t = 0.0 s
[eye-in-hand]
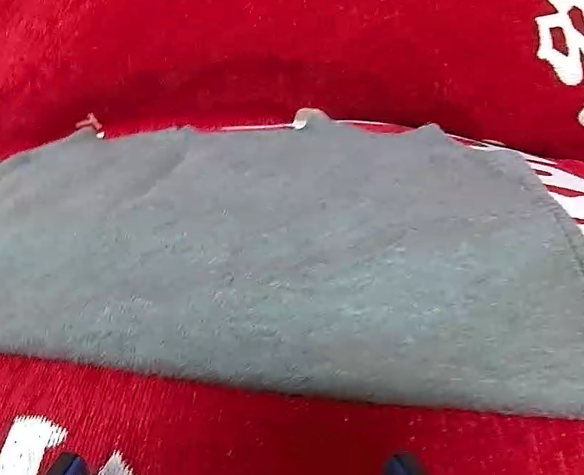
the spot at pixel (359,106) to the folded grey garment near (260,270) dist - 29.3 cm
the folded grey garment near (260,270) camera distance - 18.8 cm
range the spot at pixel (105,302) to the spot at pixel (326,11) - 33.4 cm
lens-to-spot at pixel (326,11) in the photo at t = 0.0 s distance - 37.5 cm
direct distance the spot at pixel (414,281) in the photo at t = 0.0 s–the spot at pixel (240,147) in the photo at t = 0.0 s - 20.7 cm
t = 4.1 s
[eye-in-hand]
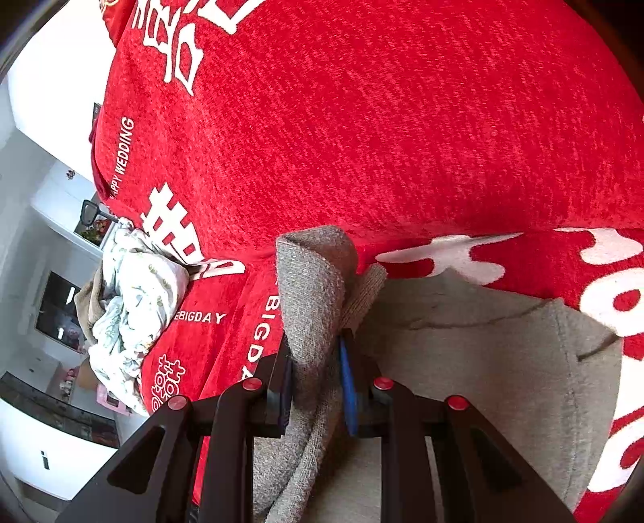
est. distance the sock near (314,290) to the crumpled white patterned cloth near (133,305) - 77.6 cm
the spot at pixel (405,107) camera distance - 13.0 cm
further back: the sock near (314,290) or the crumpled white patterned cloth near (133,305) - the crumpled white patterned cloth
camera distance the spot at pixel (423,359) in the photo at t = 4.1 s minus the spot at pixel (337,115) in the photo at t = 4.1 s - 3.0 cm
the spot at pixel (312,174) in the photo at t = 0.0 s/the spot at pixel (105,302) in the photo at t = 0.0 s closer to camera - the spot at pixel (105,302) in the photo at t = 0.0 s
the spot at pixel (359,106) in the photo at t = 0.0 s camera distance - 42.8 cm
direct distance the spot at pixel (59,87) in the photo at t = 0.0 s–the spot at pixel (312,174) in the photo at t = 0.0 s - 33.7 cm
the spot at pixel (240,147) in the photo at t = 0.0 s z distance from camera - 34.4 cm
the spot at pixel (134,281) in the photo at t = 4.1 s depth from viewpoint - 59.4 cm
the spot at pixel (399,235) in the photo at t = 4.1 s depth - 24.7 cm
